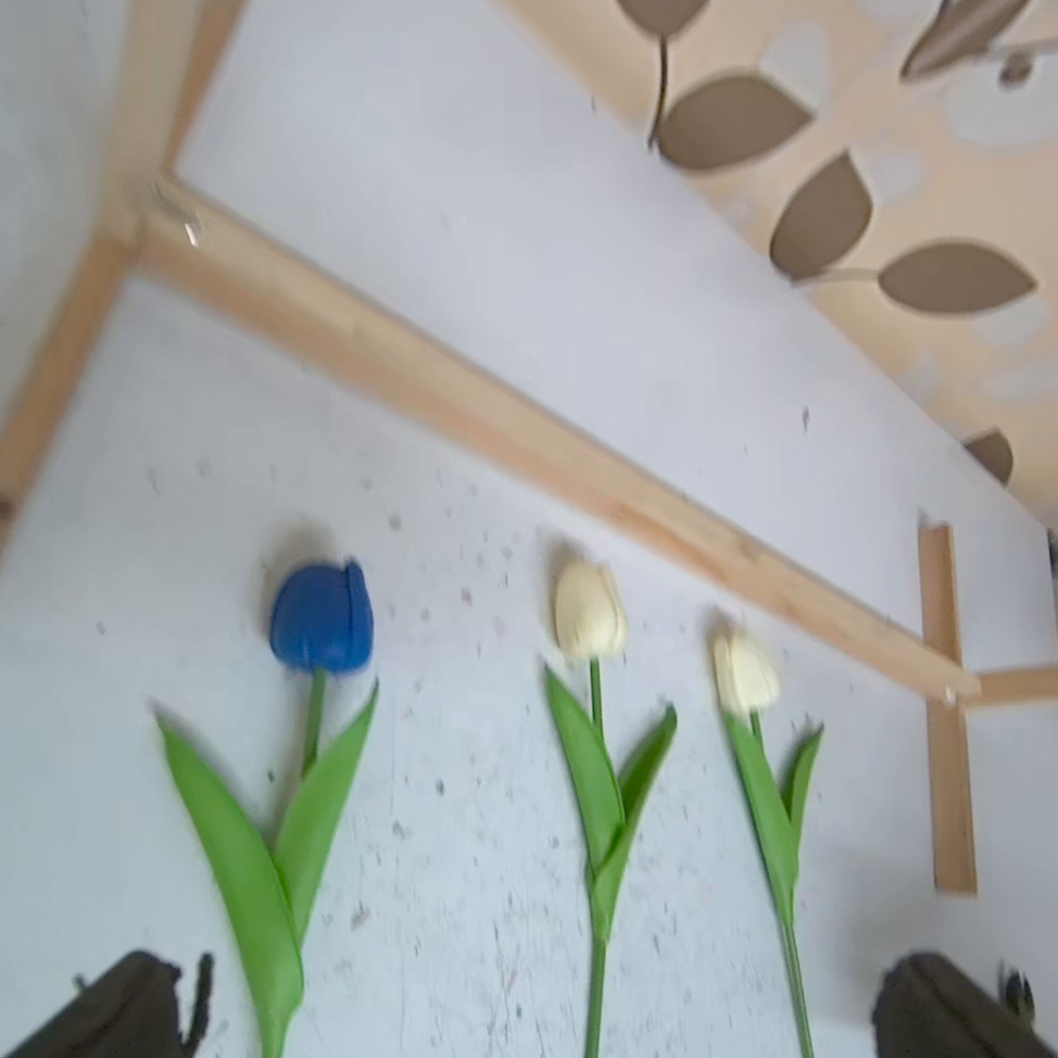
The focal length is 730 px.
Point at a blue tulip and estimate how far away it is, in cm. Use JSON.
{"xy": [325, 604], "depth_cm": 26.7}
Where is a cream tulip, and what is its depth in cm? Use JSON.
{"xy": [586, 595], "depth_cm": 34.6}
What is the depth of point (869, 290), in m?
0.60
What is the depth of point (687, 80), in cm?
47.8
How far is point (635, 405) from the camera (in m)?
0.43
